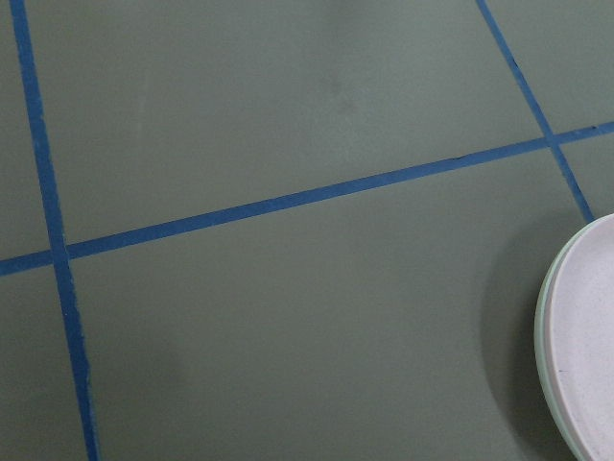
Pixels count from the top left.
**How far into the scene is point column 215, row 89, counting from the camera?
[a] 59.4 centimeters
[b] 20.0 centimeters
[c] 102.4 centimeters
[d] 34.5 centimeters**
[d]

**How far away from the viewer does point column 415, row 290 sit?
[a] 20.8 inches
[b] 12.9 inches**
[b]

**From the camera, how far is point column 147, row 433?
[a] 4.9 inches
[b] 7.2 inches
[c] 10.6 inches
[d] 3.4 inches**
[c]

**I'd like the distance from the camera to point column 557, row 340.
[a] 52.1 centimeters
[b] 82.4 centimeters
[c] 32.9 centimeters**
[c]

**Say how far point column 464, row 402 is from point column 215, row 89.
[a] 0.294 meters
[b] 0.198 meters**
[a]

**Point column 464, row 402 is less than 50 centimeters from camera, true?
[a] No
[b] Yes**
[b]

